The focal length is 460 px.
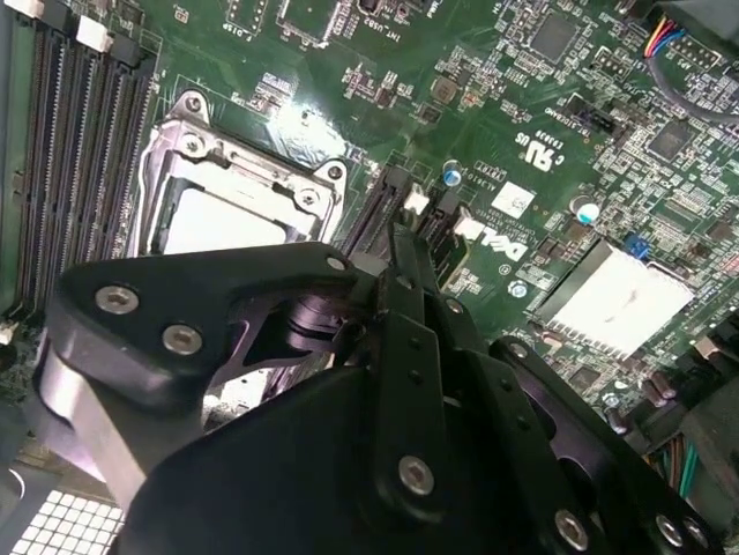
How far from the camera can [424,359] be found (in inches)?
3.67

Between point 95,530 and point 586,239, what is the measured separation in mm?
275

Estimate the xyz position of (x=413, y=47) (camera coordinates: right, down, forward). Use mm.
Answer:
(15, -75, 151)

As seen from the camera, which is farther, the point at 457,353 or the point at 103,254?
the point at 103,254

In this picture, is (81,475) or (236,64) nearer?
(236,64)

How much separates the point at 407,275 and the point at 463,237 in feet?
0.13

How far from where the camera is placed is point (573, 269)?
194mm

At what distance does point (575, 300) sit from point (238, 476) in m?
0.17

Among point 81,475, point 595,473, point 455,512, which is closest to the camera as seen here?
point 455,512

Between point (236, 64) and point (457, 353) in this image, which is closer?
point (457, 353)

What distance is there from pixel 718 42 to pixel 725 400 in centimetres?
13.9

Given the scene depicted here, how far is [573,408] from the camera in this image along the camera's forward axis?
0.11 metres

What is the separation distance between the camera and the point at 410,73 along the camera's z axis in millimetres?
155

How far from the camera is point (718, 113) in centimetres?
15.7

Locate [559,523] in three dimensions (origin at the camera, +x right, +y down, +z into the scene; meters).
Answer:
(0.028, 0.037, 0.067)

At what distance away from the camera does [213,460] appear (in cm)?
6.1

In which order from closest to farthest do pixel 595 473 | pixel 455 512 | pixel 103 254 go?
pixel 455 512 → pixel 595 473 → pixel 103 254

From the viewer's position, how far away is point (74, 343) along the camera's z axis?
68 millimetres

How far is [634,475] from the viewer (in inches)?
3.63

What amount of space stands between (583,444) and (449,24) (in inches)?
5.07

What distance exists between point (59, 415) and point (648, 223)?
7.85 inches

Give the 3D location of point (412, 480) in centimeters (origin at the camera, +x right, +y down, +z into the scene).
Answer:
(0.6, 2.9, 6.4)

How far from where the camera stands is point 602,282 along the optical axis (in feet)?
0.61
